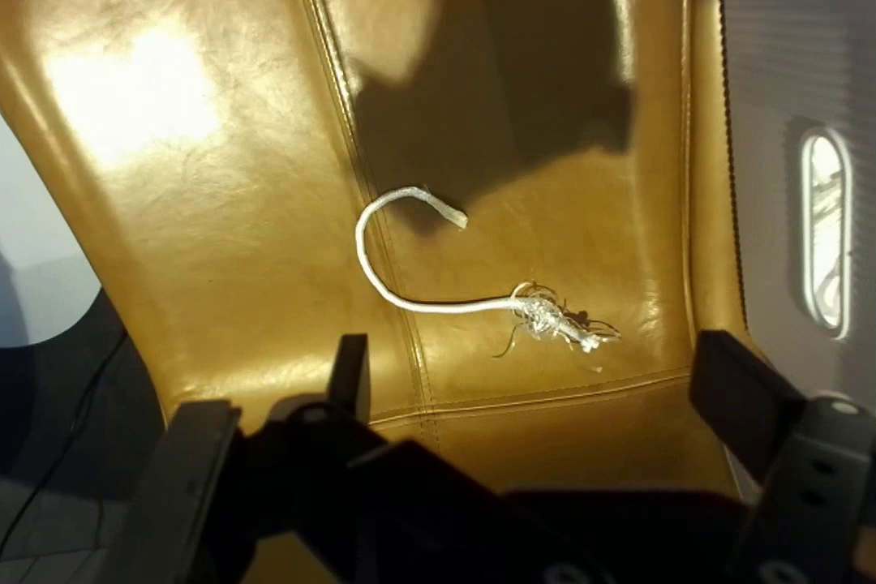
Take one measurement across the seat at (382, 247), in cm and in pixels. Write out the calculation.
Real size ≈ 46.3 cm
Opposite edges: (83, 247), (734, 247)
Size in the image = 734 − 83 = 651 px
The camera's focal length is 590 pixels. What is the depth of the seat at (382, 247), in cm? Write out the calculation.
Depth = focal length × real size ÷ size in the image = 590 × 46.3 ÷ 651 = 42.0 cm
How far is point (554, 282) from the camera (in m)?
0.437
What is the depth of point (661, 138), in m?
0.390
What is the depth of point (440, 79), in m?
0.384
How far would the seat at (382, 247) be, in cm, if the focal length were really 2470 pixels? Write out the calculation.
Depth = focal length × real size ÷ size in the image = 2470 × 46.3 ÷ 651 = 175.7 cm
